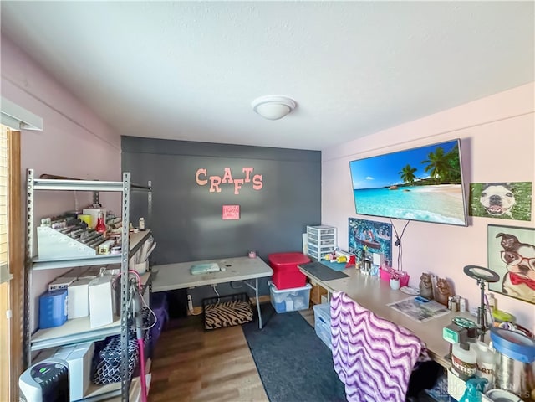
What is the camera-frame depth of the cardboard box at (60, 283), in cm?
125.1
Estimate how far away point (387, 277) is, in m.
2.076
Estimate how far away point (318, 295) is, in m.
2.893
